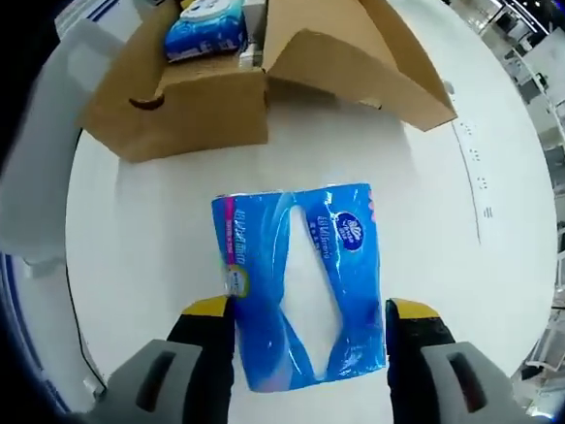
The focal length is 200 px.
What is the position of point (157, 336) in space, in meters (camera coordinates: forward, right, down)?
(0.150, -0.130, 0.124)

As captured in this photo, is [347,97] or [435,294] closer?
[347,97]

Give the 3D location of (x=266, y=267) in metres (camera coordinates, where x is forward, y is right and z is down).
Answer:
(0.101, -0.008, 0.028)

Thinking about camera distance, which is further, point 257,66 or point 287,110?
point 287,110

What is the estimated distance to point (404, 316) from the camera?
75 millimetres

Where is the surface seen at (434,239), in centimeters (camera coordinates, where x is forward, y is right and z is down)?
(16.6, 15.5, 2.9)

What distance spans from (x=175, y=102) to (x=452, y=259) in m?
0.29

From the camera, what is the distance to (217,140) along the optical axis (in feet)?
0.52

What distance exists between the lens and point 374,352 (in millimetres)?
97

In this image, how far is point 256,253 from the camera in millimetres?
101

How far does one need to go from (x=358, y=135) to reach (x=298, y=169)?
0.07 meters

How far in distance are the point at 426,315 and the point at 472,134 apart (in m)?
0.29

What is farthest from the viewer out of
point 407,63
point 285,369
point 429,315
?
point 407,63

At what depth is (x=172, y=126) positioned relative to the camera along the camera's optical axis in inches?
5.03

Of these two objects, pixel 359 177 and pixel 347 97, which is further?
pixel 359 177

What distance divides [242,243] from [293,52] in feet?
0.32

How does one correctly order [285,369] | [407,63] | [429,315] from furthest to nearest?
[407,63] > [285,369] > [429,315]

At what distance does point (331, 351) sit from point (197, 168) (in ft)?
0.58

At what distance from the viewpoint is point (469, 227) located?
16.8 cm

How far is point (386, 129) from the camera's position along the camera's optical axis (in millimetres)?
182

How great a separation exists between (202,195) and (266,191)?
58mm

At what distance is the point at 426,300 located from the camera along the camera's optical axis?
0.516 feet

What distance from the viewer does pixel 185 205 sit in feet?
0.55
